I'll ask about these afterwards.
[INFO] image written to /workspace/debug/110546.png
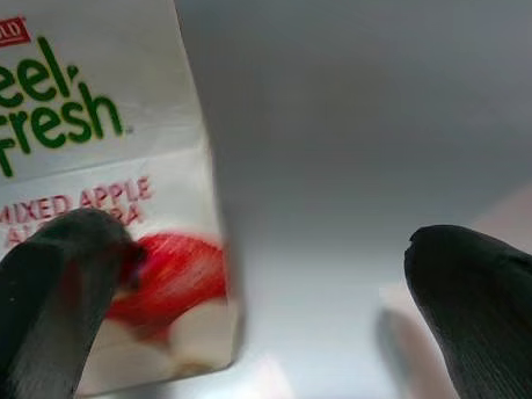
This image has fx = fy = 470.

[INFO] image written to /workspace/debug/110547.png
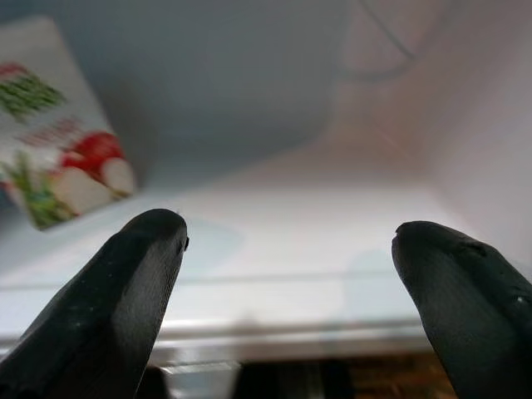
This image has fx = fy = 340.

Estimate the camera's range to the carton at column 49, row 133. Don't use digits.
one hundred ninety-four millimetres
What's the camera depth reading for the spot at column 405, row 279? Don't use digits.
ninety-seven millimetres
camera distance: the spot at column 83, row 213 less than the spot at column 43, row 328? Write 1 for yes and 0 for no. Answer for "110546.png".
0
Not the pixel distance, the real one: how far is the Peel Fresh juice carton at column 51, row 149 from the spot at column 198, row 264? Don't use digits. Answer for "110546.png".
forty-four millimetres
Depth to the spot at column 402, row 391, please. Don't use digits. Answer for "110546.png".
one hundred forty millimetres
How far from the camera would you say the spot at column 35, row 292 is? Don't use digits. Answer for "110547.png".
one hundred eighty-one millimetres
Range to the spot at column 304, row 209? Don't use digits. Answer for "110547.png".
two hundred thirty-seven millimetres
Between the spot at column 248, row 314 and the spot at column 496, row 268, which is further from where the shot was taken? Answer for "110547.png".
the spot at column 248, row 314
